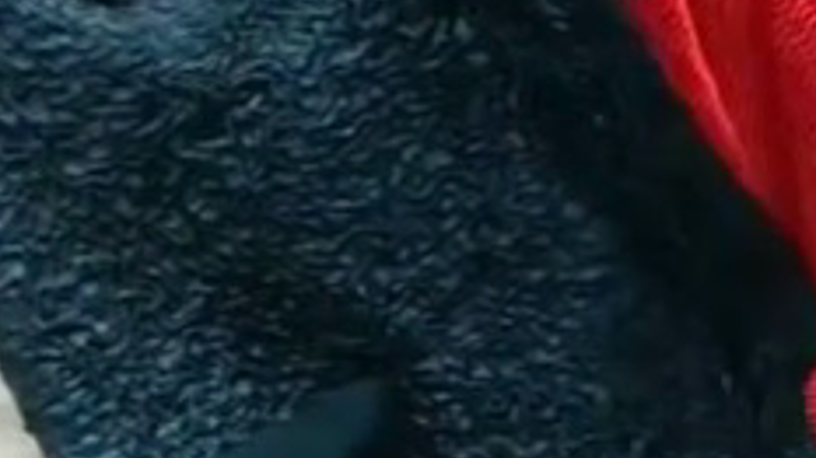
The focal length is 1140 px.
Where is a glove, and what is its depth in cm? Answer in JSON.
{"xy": [285, 183], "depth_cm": 9.9}
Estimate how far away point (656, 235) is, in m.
0.100
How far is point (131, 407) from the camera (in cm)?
10.0
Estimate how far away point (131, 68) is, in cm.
9.7
